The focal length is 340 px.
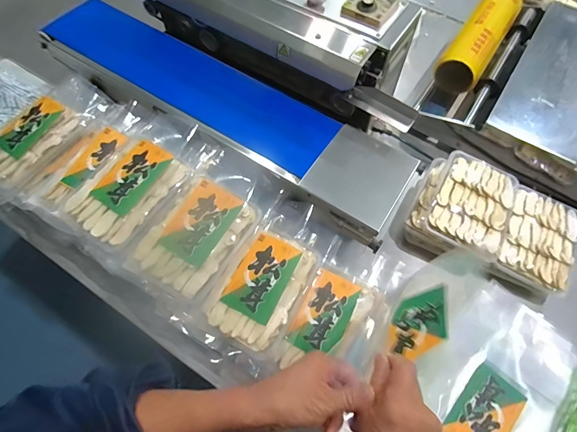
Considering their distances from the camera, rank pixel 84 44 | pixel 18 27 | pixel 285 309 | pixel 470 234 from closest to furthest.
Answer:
pixel 285 309
pixel 470 234
pixel 84 44
pixel 18 27

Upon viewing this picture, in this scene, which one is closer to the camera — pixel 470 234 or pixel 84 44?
pixel 470 234

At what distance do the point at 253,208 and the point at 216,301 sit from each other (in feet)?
0.501

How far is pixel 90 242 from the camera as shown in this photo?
516 millimetres

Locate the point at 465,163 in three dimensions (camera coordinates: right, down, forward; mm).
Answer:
(326, -96, 613)

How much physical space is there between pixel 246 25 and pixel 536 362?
0.757 m

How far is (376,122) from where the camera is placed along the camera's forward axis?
71.4 centimetres

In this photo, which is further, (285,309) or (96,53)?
(96,53)

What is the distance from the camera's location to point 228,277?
524mm

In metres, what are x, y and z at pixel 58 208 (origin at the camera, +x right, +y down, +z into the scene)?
(-0.370, -0.013, 0.565)

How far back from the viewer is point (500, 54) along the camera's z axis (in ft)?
2.509

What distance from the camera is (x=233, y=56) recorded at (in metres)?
0.683

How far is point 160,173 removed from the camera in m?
0.545

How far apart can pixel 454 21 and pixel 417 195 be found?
0.613 metres

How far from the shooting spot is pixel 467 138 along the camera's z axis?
2.476 ft

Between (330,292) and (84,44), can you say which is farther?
(84,44)

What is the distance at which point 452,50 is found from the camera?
28.10 inches

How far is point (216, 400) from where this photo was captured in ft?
1.125

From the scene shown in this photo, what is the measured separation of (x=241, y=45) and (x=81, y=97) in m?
0.340

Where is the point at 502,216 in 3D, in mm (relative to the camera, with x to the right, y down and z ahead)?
(371, 1, 577)

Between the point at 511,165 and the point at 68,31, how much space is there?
99.7cm

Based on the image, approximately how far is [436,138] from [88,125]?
28.35 inches

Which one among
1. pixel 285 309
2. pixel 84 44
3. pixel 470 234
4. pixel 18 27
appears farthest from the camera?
pixel 18 27
